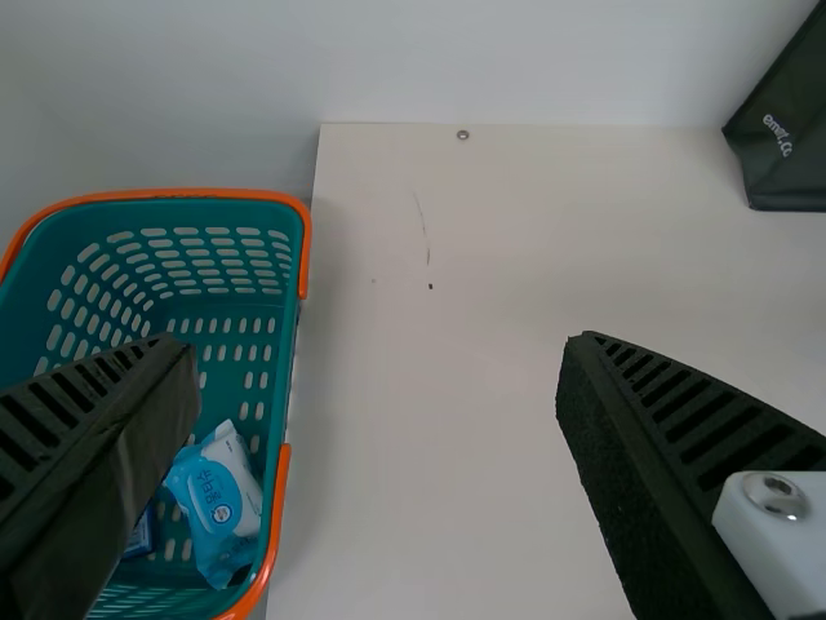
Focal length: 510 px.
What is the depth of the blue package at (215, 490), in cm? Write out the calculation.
True size ≈ 13.1 cm
Opposite edges: (197, 445), (245, 566)
Size in the image = √((245 - 197)² + (566 - 445)²) = 130 px
Depth = focal length × true size / size in the image = 510 × 13.1 / 130 = 51.4 cm
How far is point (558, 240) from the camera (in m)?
0.531
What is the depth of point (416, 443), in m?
0.435
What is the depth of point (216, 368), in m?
0.614
